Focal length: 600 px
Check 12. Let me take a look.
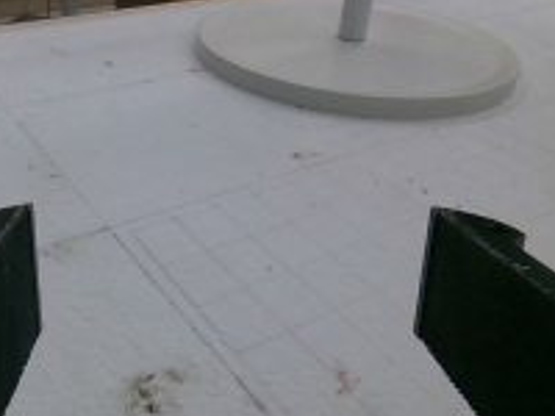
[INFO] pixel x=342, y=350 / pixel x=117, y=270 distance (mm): 80
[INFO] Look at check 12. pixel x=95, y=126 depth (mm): 296
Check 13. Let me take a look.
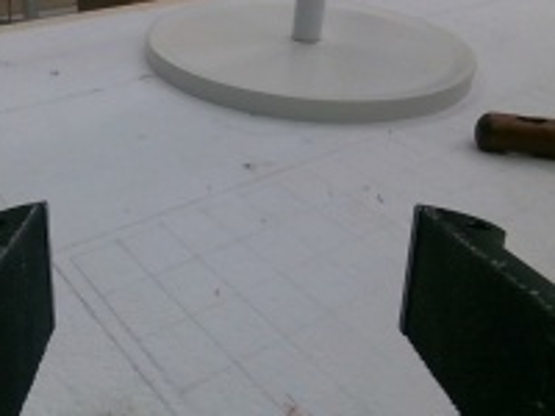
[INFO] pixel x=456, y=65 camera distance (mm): 383
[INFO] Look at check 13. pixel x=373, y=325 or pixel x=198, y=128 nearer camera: pixel x=373, y=325
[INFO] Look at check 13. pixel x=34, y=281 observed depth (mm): 93
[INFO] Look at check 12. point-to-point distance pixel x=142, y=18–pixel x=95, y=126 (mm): 191
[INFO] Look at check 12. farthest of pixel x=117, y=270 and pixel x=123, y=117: pixel x=123, y=117
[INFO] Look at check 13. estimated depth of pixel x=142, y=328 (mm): 183
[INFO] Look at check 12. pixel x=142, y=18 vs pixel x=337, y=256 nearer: pixel x=337, y=256
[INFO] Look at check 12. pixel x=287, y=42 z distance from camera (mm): 398
